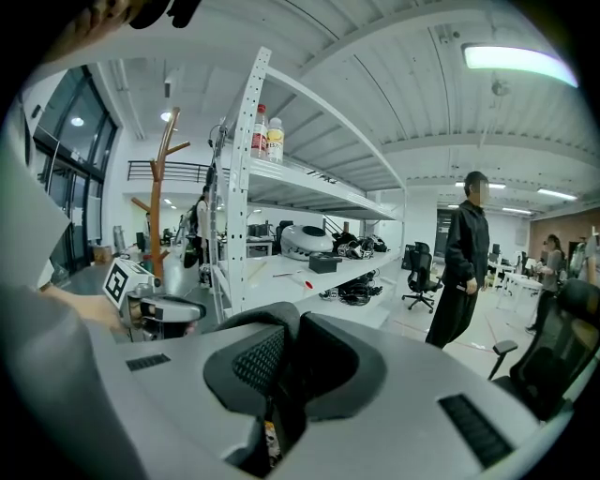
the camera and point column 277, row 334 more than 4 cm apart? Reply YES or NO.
YES

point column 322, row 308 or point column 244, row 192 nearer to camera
Going with point column 244, row 192.

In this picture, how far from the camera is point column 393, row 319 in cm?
About 186.5 cm from the camera.

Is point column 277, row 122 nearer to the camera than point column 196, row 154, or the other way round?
Point column 277, row 122 is nearer.

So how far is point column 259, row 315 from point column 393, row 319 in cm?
That's roughly 261.4 cm.

